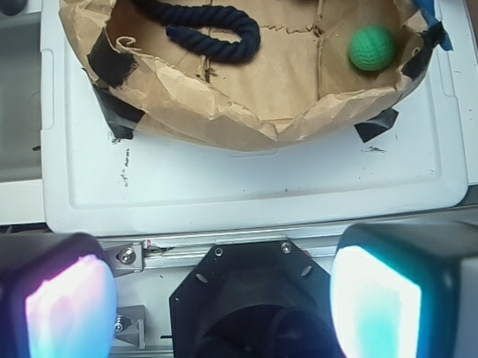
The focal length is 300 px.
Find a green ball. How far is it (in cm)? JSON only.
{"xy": [372, 47], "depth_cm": 25.4}
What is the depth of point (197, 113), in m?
0.172
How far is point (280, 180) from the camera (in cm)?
28.2
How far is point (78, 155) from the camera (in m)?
0.294
